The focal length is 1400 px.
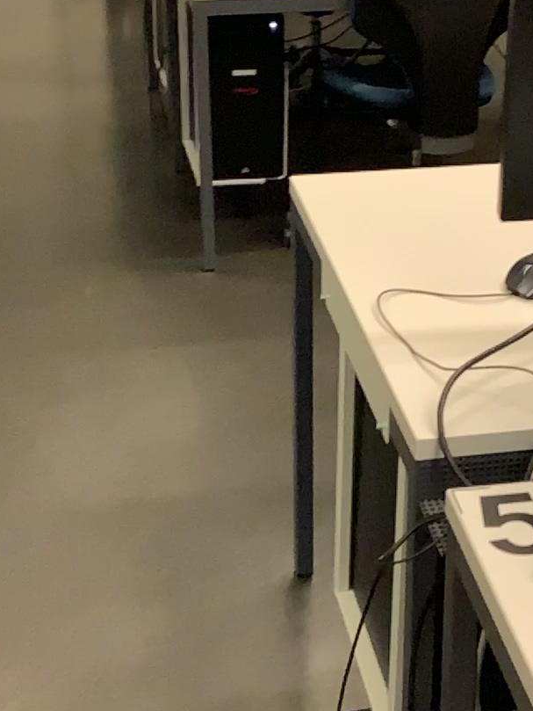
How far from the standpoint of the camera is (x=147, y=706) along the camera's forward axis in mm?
2167

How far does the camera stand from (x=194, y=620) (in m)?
2.35

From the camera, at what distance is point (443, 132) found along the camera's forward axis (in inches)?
130

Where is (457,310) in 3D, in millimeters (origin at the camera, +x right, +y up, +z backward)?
(232, 55, -1694)

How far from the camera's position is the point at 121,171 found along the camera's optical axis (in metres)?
4.26

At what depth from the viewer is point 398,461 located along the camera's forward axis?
59.2 inches

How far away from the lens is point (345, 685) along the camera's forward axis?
2.18 metres

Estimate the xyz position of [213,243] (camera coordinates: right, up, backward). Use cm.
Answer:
(-14, 30, -372)

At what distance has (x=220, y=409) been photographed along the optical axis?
2968mm

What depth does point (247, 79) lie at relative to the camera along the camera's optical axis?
11.9 ft

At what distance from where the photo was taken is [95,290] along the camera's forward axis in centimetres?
349
